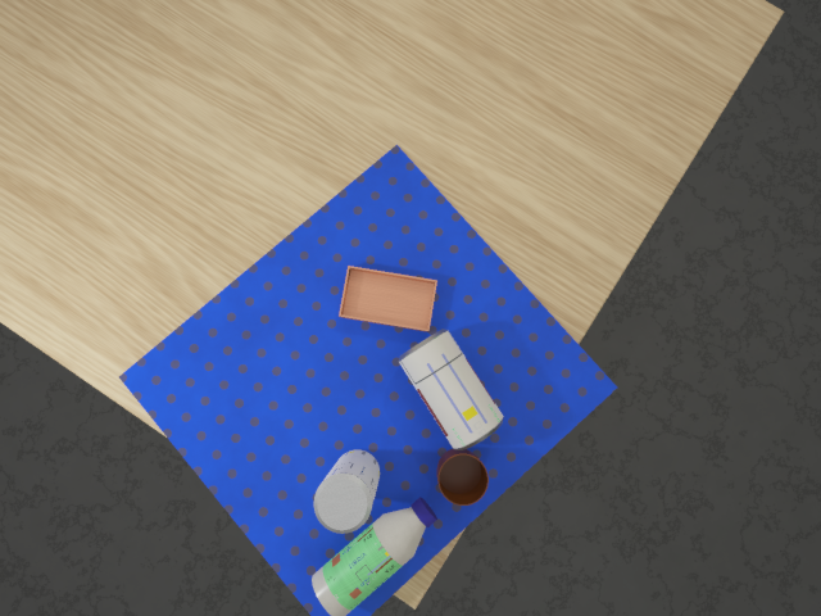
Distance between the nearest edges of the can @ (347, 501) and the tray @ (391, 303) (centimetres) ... 15cm
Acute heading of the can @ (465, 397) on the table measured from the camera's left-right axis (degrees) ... 58°
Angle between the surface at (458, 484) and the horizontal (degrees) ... 0°
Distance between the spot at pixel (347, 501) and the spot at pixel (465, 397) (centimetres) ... 16cm
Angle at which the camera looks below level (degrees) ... 84°
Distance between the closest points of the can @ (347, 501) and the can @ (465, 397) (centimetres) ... 8cm
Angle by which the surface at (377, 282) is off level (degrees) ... 1°
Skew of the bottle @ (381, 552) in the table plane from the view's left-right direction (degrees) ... 40°
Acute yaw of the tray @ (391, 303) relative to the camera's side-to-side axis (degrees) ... 10°
